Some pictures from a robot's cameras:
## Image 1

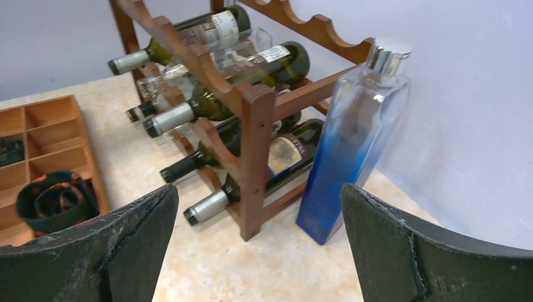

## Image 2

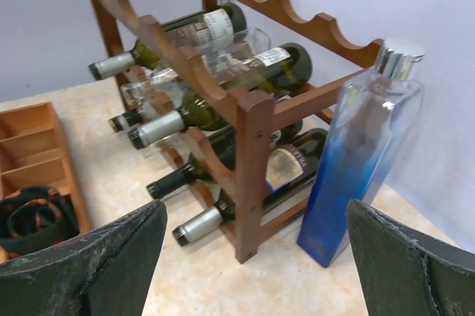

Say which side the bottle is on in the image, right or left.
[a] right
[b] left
a
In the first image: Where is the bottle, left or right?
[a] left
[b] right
b
